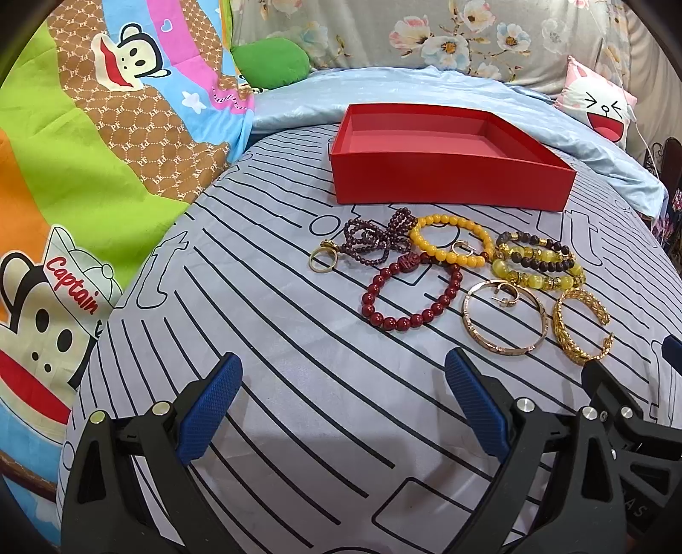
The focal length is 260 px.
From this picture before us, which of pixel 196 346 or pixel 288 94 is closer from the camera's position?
pixel 196 346

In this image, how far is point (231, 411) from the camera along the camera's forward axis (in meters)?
0.116

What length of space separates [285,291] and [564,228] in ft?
0.860

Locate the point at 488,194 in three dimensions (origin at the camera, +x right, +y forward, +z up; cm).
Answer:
(13.2, 20.0, 7.4)

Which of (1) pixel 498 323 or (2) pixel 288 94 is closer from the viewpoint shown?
(1) pixel 498 323

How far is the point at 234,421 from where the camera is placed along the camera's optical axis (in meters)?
0.112

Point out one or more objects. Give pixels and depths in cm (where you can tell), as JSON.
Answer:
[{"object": "rose-gold bangle", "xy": [499, 350]}, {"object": "purple bead strand", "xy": [371, 243]}, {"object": "green cushion", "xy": [273, 62], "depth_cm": 73.5}, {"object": "empty red box", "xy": [448, 183], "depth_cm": 20.0}, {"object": "yellow bead bracelet", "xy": [426, 249]}, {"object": "gold ring", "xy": [321, 267]}]

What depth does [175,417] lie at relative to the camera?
2.48 inches

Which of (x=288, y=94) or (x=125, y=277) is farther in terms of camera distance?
(x=288, y=94)

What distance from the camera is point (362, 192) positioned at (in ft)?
0.711

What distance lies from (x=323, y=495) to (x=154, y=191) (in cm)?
38.8

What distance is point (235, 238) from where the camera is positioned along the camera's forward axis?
0.214m

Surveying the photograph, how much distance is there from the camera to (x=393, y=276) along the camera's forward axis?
170mm

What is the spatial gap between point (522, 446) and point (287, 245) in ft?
0.628

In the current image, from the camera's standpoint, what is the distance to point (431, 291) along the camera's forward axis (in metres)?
0.158

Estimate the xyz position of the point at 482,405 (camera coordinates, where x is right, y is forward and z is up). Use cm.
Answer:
(4.9, 7.4, -4.5)

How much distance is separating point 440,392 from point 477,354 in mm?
31

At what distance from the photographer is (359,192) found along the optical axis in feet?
0.712
